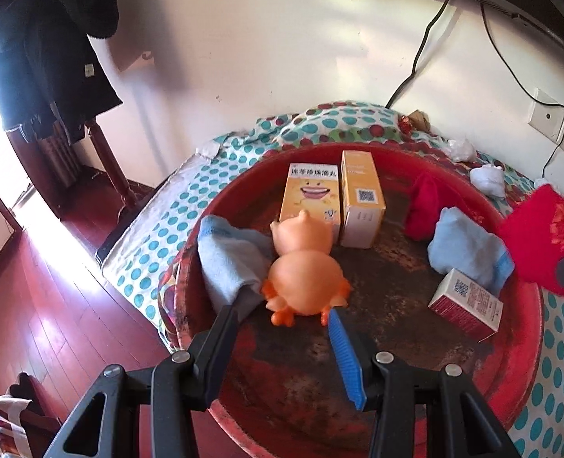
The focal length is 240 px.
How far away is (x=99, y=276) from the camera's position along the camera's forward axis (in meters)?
0.927

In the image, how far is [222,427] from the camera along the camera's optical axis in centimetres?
9.0

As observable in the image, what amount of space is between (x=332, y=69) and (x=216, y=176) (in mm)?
365

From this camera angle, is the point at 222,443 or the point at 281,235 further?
the point at 222,443

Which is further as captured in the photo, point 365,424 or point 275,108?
point 275,108

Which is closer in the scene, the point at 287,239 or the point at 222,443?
the point at 287,239

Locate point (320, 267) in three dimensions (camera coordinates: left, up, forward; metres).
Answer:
(-0.025, -0.025, 0.154)

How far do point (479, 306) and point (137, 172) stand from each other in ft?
4.798

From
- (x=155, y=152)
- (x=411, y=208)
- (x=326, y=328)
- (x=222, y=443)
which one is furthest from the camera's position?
(x=155, y=152)

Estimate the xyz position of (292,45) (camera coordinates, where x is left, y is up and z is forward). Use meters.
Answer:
(-0.022, 0.395, 0.405)

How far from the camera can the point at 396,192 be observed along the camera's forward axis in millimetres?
263

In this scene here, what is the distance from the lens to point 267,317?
172 millimetres

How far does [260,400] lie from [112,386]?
0.360ft

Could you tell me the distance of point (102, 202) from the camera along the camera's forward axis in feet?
4.348

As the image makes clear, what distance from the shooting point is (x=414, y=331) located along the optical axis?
0.154 meters

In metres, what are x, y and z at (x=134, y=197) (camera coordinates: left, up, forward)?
(0.645, 0.150, 0.906)

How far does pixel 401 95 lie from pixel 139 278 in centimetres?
60.5

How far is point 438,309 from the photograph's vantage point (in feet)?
0.511

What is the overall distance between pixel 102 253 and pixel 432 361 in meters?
0.588

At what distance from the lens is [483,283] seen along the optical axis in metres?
0.147

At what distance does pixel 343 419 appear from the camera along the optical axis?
0.117 meters

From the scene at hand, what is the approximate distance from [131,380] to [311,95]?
0.560 meters

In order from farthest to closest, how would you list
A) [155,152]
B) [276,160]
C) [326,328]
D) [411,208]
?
1. [155,152]
2. [276,160]
3. [411,208]
4. [326,328]
